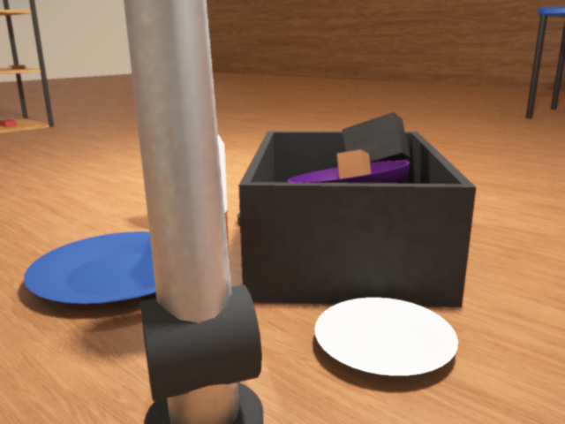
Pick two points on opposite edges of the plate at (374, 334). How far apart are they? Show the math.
Actual span ≈ 16.2 cm
Edge pixels: (315, 329), (456, 343)
Span in pixels = √((456 - 315)² + (343 - 329)²) = 142 px
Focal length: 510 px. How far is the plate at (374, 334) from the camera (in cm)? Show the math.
Depth = focal length × actual span / span in pixels = 510 × 16.2 / 142 = 58.2 cm
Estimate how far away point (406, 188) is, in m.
0.641
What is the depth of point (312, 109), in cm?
263.1
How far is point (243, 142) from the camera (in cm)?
179.8
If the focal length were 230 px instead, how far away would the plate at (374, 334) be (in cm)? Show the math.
Depth = focal length × actual span / span in pixels = 230 × 16.2 / 142 = 26.2 cm
